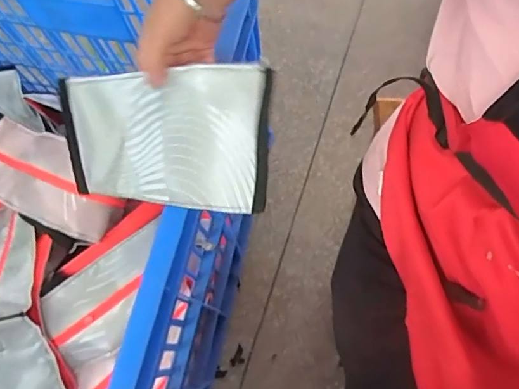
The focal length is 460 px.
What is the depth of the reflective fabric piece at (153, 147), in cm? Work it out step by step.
Opposite edges: (66, 138), (269, 138)
True size ~ 20.8 cm
Size in the image = 269 - 66 = 203 px
Distance = focal length * true size / size in the image = 460 * 20.8 / 203 = 47.1 cm
